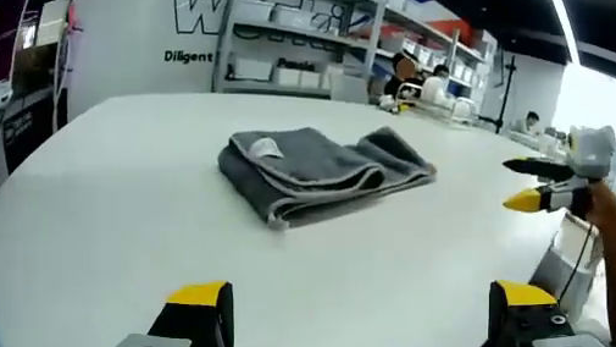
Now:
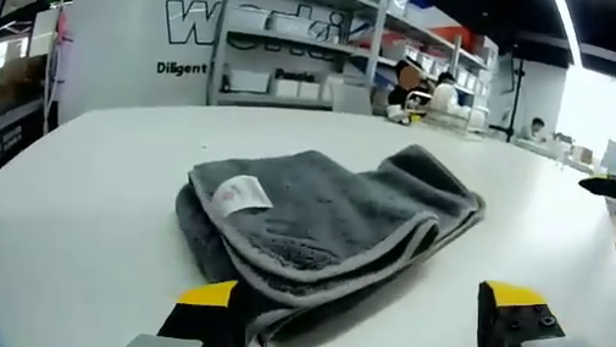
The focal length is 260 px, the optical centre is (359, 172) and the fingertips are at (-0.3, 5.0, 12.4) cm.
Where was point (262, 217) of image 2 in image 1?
[277, 160]
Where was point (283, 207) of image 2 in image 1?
[289, 157]
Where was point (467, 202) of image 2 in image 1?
[420, 168]
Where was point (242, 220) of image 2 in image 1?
[267, 159]
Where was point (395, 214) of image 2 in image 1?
[356, 163]
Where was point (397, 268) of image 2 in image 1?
[353, 190]
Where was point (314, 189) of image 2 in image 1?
[309, 150]
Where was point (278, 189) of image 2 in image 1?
[286, 148]
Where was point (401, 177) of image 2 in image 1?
[373, 149]
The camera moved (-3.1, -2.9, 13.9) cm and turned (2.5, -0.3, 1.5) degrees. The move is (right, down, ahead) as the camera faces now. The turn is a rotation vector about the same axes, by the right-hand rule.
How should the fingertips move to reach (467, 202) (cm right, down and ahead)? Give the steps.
Match in image 1: (420, 168)
Lens distortion: too large to triangulate
Depth by eye ≈ 33.8 cm
Right of the camera ≈ 15.1 cm
Down from the camera ≈ 4.1 cm
Offset = (right, down, depth) - fingertips = (15.1, 4.1, 33.8) - (-0.3, 5.0, 12.4) = (15.4, -0.9, 21.4) cm
Would closing now pinch that exact spot? no
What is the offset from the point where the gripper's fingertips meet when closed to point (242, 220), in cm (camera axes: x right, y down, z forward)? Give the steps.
Match in image 1: (267, 159)
Lens distortion: too large to triangulate
Depth by eye ≈ 14.4 cm
Right of the camera ≈ -7.1 cm
Down from the camera ≈ 2.9 cm
Offset = (right, down, depth) - fingertips = (-7.1, 2.9, 14.4) - (-0.3, 5.0, 12.4) = (-6.8, -2.1, 2.0) cm
Would closing now pinch that exact spot? no
